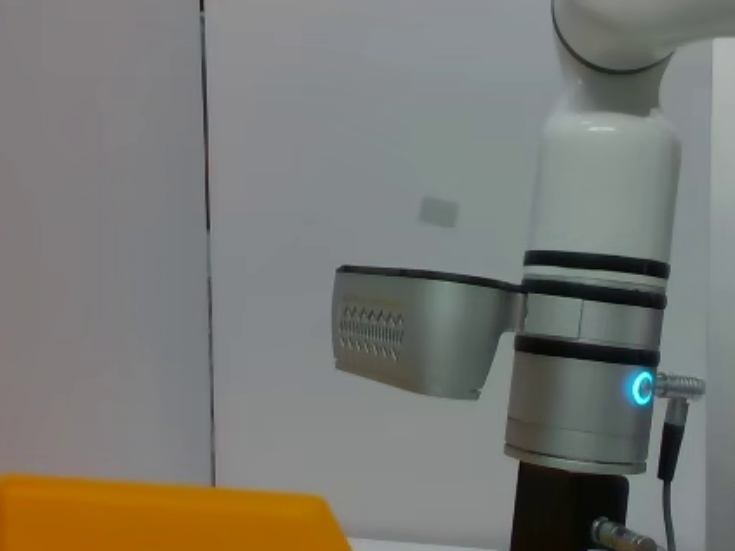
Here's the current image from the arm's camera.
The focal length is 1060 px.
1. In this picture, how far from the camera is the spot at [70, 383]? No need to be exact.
72 cm
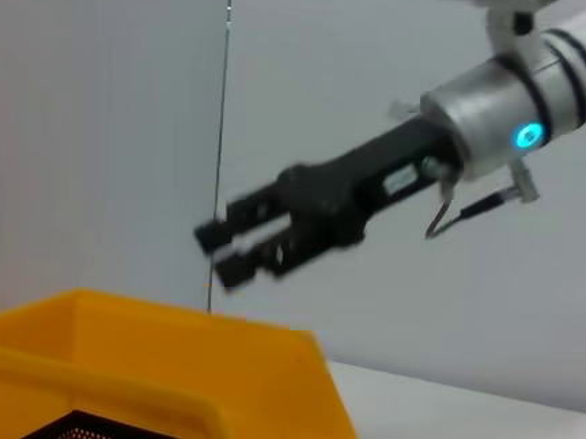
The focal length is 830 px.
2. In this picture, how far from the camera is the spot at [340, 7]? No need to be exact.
85 cm
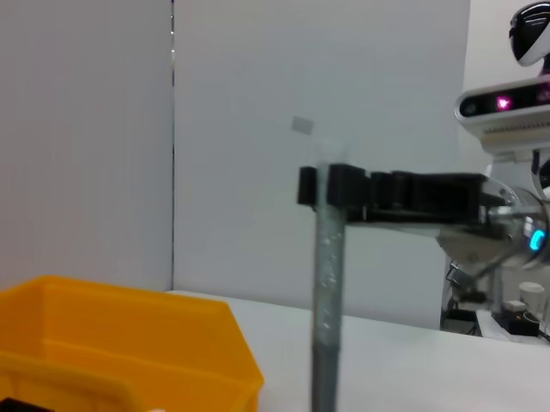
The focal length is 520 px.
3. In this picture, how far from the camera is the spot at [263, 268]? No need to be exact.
78 cm
